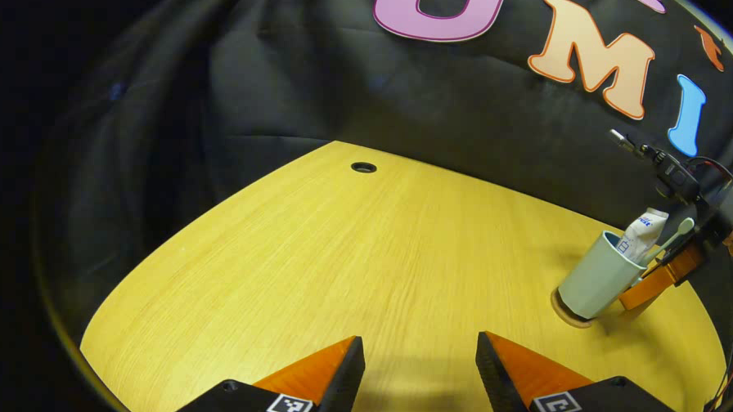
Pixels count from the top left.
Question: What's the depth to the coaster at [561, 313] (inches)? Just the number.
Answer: 8.6

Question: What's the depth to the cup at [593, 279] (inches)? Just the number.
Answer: 7.5

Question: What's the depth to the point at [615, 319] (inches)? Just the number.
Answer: 8.0

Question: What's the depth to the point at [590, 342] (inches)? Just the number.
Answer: 6.9

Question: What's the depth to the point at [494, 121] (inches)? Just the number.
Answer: 19.6

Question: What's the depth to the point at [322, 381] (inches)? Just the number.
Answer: 3.4

